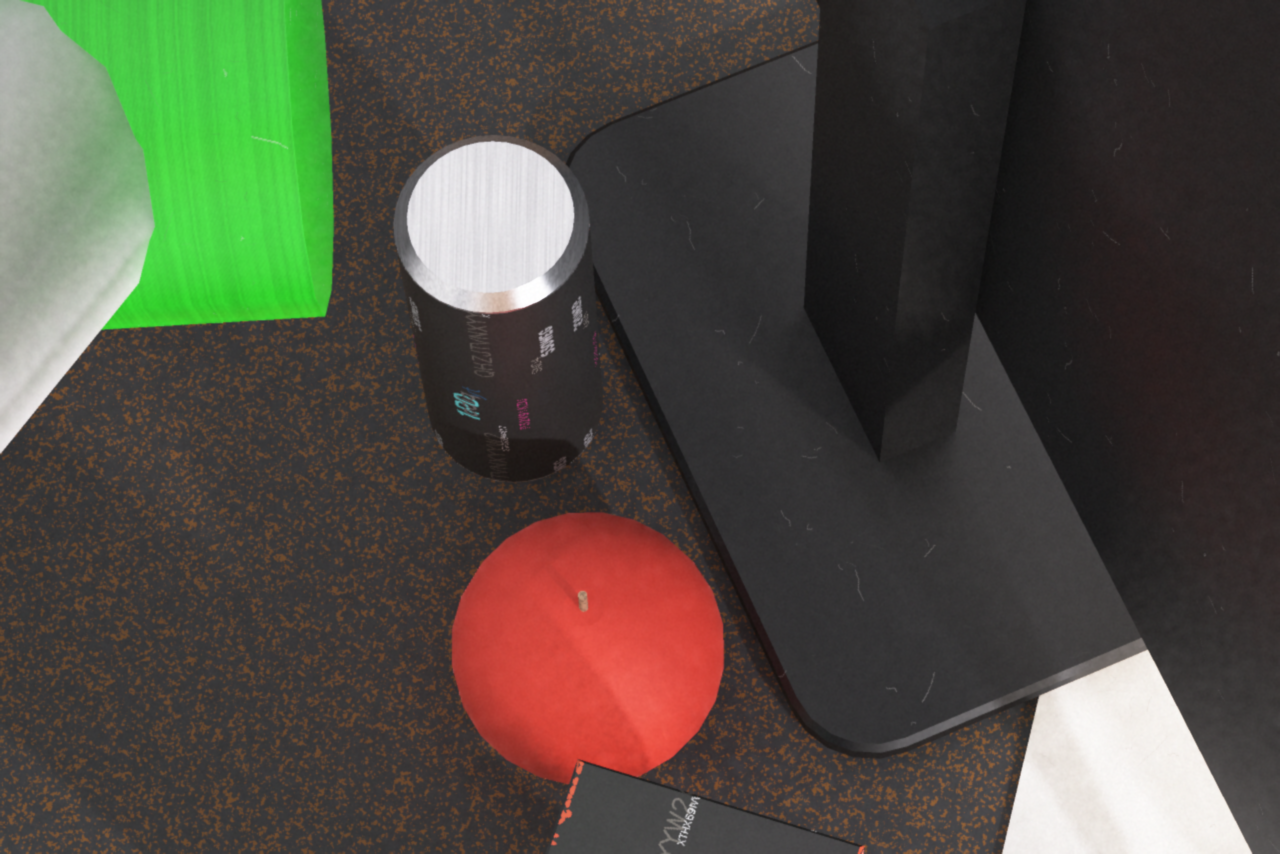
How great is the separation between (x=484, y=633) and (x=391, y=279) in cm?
15.4

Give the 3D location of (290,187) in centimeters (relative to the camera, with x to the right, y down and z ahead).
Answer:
(-6.5, -4.5, 67.3)

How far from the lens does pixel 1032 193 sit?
2.946ft

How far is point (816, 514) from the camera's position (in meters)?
1.068

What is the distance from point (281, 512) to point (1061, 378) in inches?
10.39

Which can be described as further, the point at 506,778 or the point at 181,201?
the point at 506,778

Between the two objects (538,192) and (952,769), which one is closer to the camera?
(538,192)

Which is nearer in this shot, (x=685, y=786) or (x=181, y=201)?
(x=181, y=201)

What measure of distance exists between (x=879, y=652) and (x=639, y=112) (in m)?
0.190

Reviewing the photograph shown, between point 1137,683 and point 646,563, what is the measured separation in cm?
15.7

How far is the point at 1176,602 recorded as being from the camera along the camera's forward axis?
3.012 ft

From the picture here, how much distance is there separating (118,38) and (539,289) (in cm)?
31.1

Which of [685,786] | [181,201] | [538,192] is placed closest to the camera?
[181,201]

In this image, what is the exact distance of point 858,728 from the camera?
1043mm

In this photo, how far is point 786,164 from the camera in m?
1.112

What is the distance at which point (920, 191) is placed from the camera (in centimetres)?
90.6

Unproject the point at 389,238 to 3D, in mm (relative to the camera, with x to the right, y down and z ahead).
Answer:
(-78, -58, 1119)

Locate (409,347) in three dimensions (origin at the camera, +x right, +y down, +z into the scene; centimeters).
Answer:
(-7.1, -2.4, 110.5)

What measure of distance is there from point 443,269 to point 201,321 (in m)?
0.258

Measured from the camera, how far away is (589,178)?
111.1 centimetres

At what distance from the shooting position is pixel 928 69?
2.767 ft

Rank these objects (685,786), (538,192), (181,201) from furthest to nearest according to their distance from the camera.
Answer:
1. (685,786)
2. (538,192)
3. (181,201)

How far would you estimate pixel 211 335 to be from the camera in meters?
1.108
